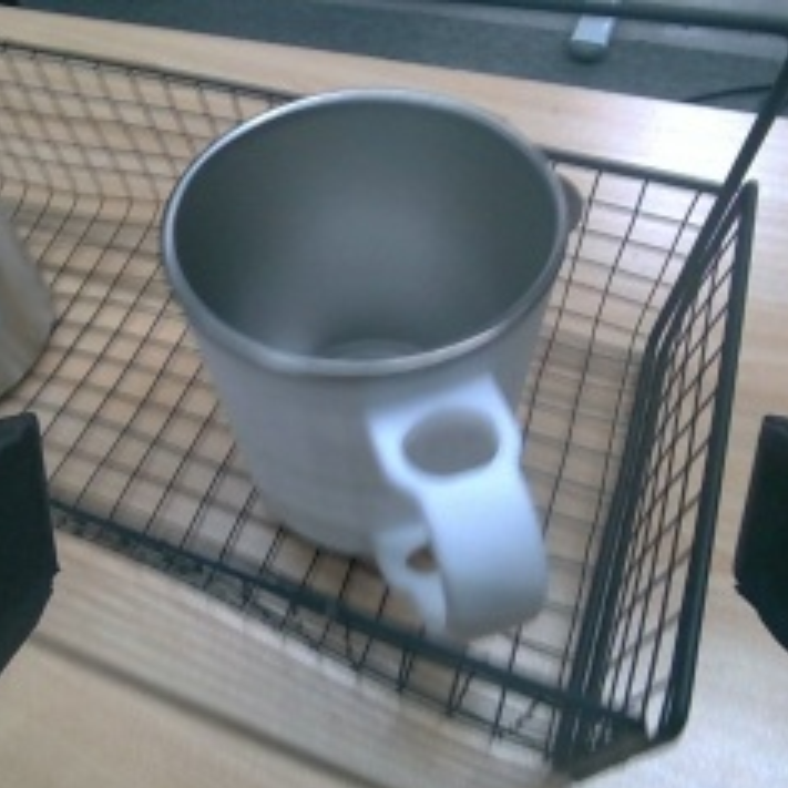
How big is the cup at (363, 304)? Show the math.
Real size ~ 12.1 cm
Edges: (343, 551), (381, 90)
Size in pixels = sqrt((381 - 343)**2 + (551 - 90)**2) = 463 px
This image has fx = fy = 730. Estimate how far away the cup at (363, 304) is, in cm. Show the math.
Distance from the camera = focal length * real size / size in pixels = 730 * 12.1 / 463 = 19.1 cm
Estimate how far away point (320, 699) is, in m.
0.198
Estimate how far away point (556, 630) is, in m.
0.202
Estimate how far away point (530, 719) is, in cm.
19.0
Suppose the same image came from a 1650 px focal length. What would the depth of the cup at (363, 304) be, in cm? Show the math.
Distance from the camera = focal length * real size / size in pixels = 1650 * 12.1 / 463 = 43.1 cm
